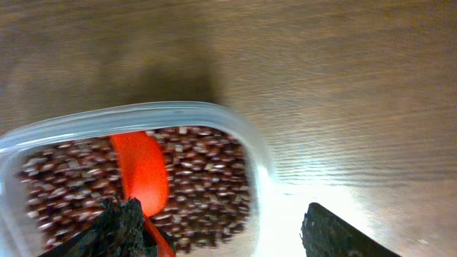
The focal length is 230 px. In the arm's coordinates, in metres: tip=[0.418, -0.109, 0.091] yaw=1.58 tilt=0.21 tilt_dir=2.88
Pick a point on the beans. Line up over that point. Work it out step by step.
Beans: pixel (207, 186)
Going straight down, the gripper lands at: (221, 160)
Error right in the picture ≈ -0.010 m
Error up in the picture ≈ -0.018 m
Picture right, in the arm's axes = (cos(yaw), sin(yaw)) = (cos(1.58), sin(1.58)) = (-0.009, 1.000)
Picture up, in the arm's axes = (-sin(yaw), cos(yaw)) = (-1.000, -0.009)
Move = error right × picture right + error up × picture up = -0.010 × (-0.009, 1.000) + (-0.018) × (-1.000, -0.009) = (0.018, -0.010) m
Target = tip + move = (0.418, -0.109) + (0.018, -0.010) = (0.436, -0.119) m
Distance to move = √(0.018² + (-0.010)²) = 0.021 m
Lined up already (within 0.02 m)? 0.021 ≥ 0.02, so no
